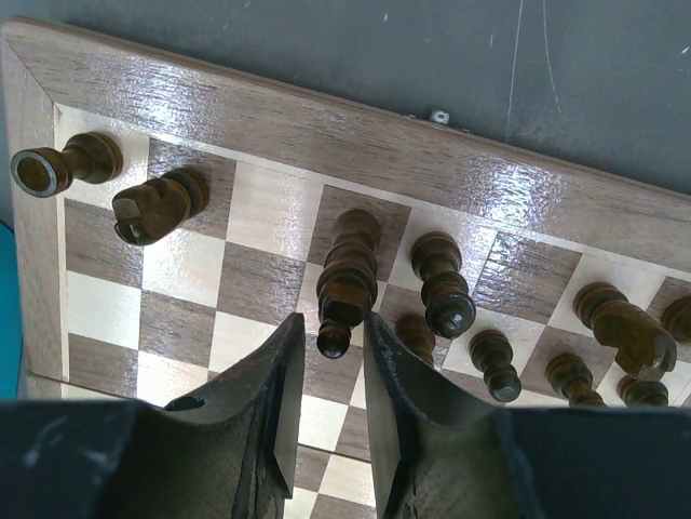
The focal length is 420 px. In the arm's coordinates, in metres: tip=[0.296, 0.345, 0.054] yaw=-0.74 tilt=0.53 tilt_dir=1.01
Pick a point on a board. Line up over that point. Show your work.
Board: pixel (324, 119)
Going straight down, the gripper lands at: (334, 320)
Gap right in the image: about -0.005 m
Gap up in the image: about 0.066 m
Image right, in the arm's axes = (cos(yaw), sin(yaw)) = (cos(-0.74), sin(-0.74)) = (0.738, -0.674)
Image up, in the arm's axes = (-sin(yaw), cos(yaw)) = (0.674, 0.738)
Move = gap right * image right + gap up * image up = -0.005 * (0.738, -0.674) + 0.066 * (0.674, 0.738) = (0.041, 0.052) m
New position = tip + move = (0.296, 0.345) + (0.041, 0.052) = (0.337, 0.397) m
Length of the move = sqrt(0.041^2 + 0.052^2) = 0.066 m
Lined up already (within 0.02 m)? 0.066 >= 0.02, so no
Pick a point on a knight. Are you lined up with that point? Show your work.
Knight: pixel (157, 205)
Going straight down, the gripper lands at: (334, 320)
Gap right in the image: about -0.049 m
Gap up in the image: about 0.043 m
Image right, in the arm's axes = (cos(yaw), sin(yaw)) = (cos(-0.74), sin(-0.74)) = (0.738, -0.674)
Image up, in the arm's axes = (-sin(yaw), cos(yaw)) = (0.674, 0.738)
Move = gap right * image right + gap up * image up = -0.049 * (0.738, -0.674) + 0.043 * (0.674, 0.738) = (-0.007, 0.065) m
New position = tip + move = (0.296, 0.345) + (-0.007, 0.065) = (0.289, 0.410) m
Length of the move = sqrt((-0.007)^2 + 0.065^2) = 0.065 m
Lined up (within 0.02 m)? 0.065 >= 0.02, so no
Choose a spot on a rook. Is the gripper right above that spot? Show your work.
Rook: pixel (59, 164)
Going straight down, the gripper lands at: (334, 320)
Gap right in the image: about -0.078 m
Gap up in the image: about 0.054 m
Image right, in the arm's axes = (cos(yaw), sin(yaw)) = (cos(-0.74), sin(-0.74)) = (0.738, -0.674)
Image up, in the arm's axes = (-sin(yaw), cos(yaw)) = (0.674, 0.738)
Move = gap right * image right + gap up * image up = -0.078 * (0.738, -0.674) + 0.054 * (0.674, 0.738) = (-0.021, 0.092) m
New position = tip + move = (0.296, 0.345) + (-0.021, 0.092) = (0.275, 0.437) m
Length of the move = sqrt((-0.021)^2 + 0.092^2) = 0.094 m
Lined up (within 0.02 m)? 0.094 >= 0.02, so no
